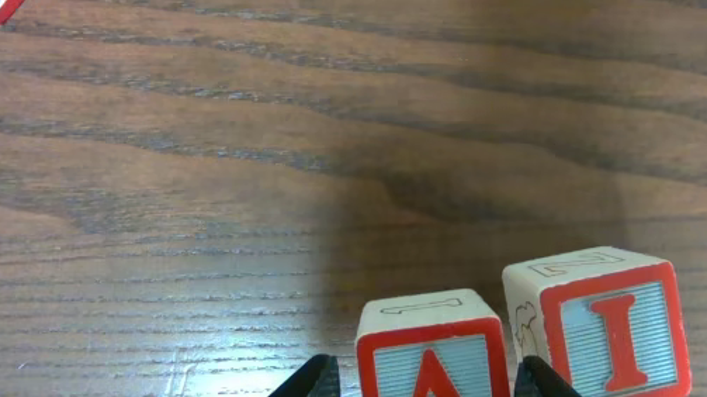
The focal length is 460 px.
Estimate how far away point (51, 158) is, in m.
0.112
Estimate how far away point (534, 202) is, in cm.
12.2
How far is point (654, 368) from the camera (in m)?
0.094
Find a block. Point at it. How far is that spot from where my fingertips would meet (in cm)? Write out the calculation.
Where the fingertips would meet: pixel (419, 378), depth ≈ 9.5 cm
Block: pixel (430, 341), depth ≈ 9.0 cm
Forward = object depth − fingertip depth = 9.0 − 9.5 = -0.5 cm
Right of the fingertips ≈ 0.2 cm
Down from the fingertips ≈ -0.9 cm
Total distance = √(forward² + right² + down²) = √((-0.5)² + 0.2² + (-0.9)²) = 1.0 cm
